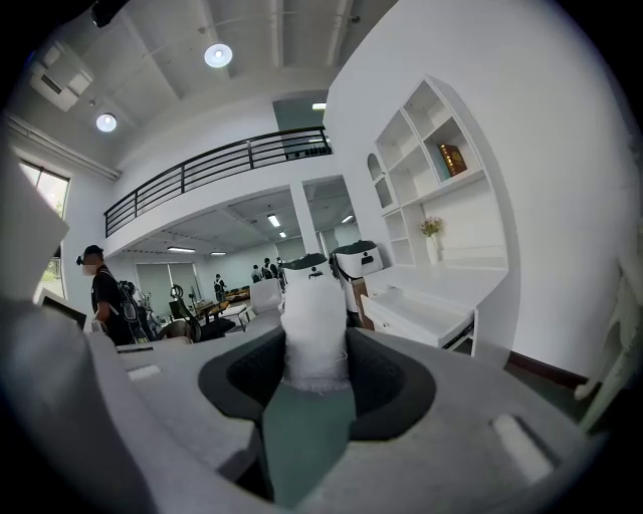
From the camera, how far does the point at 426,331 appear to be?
1.686ft

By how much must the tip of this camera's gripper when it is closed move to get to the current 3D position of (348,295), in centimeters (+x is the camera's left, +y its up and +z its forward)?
(-36.1, -46.6, 174.4)

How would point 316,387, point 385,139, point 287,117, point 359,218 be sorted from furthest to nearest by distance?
point 287,117 → point 359,218 → point 385,139 → point 316,387

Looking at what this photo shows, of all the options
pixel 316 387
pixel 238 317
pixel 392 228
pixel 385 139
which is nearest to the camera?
pixel 316 387

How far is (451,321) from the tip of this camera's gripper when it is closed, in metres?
0.768

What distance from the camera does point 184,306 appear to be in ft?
4.372

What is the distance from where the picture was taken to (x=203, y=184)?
228.6cm

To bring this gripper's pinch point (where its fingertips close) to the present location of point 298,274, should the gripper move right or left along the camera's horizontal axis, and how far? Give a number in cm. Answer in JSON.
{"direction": "left", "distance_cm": 21.6}

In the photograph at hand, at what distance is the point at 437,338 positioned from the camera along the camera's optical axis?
44.8 cm

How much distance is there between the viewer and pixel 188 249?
12.749 ft

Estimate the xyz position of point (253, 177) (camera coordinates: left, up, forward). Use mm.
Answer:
(1125, 1314, 2325)

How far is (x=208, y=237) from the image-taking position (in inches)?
161.45

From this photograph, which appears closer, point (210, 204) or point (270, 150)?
point (210, 204)

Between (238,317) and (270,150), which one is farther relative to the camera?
(270,150)

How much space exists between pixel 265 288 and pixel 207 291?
5.029 m

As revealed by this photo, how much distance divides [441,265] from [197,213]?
3.464 metres

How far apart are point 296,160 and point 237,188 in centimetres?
113.6

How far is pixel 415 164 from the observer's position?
1021 millimetres

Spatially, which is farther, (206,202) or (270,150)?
(270,150)

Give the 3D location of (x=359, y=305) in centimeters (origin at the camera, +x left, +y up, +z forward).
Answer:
(-41.0, -53.7, 151.7)

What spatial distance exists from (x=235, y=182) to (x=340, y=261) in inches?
85.83

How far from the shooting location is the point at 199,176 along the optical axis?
2.299m

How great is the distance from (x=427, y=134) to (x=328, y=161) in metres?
2.082

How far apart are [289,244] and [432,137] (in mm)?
5303

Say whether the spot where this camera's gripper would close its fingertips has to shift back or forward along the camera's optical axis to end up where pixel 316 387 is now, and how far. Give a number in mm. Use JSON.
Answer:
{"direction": "back", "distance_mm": 19}

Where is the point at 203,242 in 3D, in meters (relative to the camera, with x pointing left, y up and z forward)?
(3.766, 0.380, 4.247)

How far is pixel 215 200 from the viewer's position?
7.299ft
